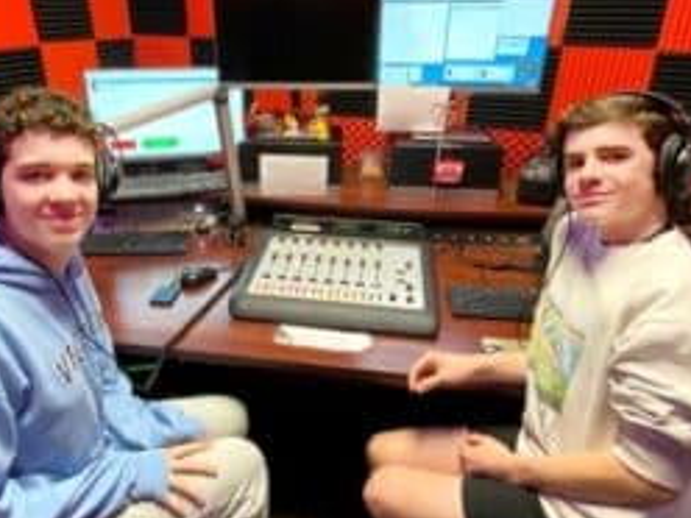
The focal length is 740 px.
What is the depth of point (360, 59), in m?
1.719
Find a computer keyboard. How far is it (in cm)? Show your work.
Pixel: (171, 185)
Endpoints: (115, 190), (227, 179)
Size in the image = sqrt((227 - 115)**2 + (190 - 179)**2) = 113 px
Actual size ~ 29.5 cm
Distance from the camera = focal length * actual size / size in the image = 740 * 29.5 / 113 = 193.2 cm
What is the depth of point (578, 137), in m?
1.040
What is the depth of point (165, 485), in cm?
118.1
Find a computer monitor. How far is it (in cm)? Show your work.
Pixel: (165, 129)
Endpoints: (87, 93), (241, 132)
Size in the image = sqrt((241 - 87)**2 + (132 - 93)**2) = 159 px
Actual size ~ 41.9 cm
Distance from the camera = focal length * actual size / size in the image = 740 * 41.9 / 159 = 195.0 cm
